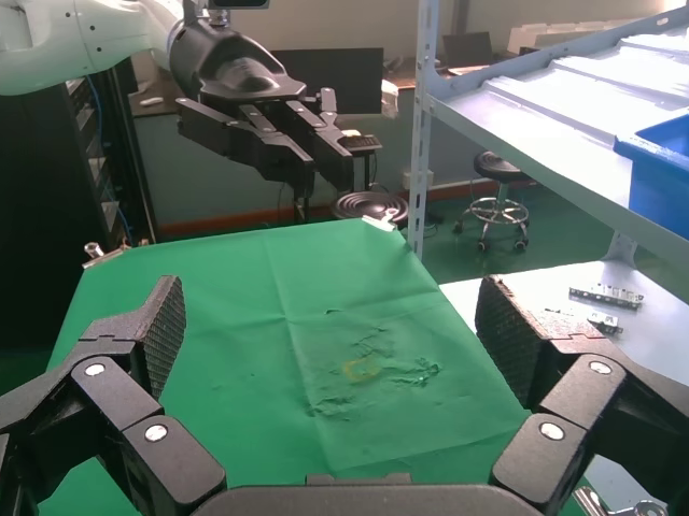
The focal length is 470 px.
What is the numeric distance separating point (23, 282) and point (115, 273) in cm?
131.3

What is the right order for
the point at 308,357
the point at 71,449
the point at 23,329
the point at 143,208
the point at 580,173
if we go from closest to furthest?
the point at 71,449, the point at 580,173, the point at 308,357, the point at 23,329, the point at 143,208

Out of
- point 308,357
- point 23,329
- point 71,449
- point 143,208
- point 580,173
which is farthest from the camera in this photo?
point 143,208

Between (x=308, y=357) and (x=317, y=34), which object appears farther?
(x=317, y=34)

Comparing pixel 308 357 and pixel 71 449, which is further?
pixel 308 357

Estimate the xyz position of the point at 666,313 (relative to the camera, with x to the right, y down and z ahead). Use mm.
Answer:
(582, 101, 894)

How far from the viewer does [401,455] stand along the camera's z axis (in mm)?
517

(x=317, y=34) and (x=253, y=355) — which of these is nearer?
(x=253, y=355)

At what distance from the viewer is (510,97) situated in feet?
2.427

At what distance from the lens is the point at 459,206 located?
311.1 centimetres

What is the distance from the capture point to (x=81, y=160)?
1633 millimetres

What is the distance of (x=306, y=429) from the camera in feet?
1.788

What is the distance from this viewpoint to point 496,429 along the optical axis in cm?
54.9

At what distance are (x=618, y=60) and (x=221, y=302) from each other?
2.402 ft

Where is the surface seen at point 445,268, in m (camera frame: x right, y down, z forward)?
(0.519, 0.054, 2.506)

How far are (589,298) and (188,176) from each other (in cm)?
210.5

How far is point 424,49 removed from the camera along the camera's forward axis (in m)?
0.748

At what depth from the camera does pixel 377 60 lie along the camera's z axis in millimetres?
2283

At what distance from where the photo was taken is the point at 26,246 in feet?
5.667

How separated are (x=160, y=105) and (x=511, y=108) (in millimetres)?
1952

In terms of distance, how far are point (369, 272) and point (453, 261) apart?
179.4cm

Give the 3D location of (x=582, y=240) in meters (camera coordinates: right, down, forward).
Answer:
(1.340, -0.100, 2.763)

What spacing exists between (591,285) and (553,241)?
190.1 centimetres
